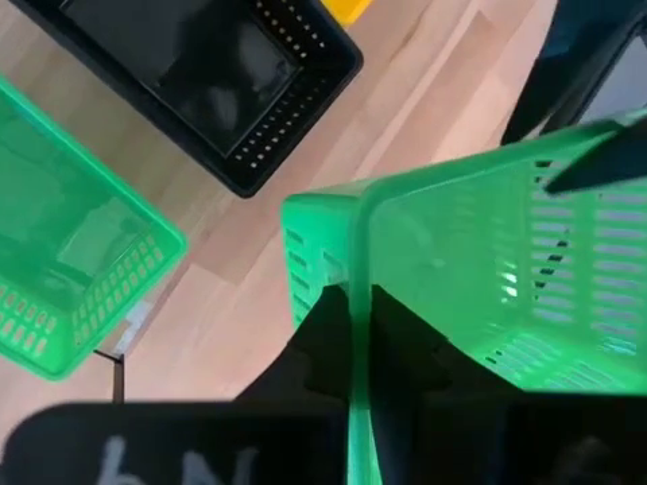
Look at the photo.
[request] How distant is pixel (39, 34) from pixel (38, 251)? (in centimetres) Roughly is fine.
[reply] My estimate is 14 centimetres.
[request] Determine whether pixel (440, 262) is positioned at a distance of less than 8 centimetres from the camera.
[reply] Nope
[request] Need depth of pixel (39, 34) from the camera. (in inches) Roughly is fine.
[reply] It's 11 inches away.
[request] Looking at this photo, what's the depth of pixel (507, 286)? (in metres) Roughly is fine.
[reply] 0.20 metres, roughly.
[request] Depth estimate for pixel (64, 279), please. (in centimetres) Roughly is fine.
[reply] 29 centimetres.
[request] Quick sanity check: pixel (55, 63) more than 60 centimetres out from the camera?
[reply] Nope
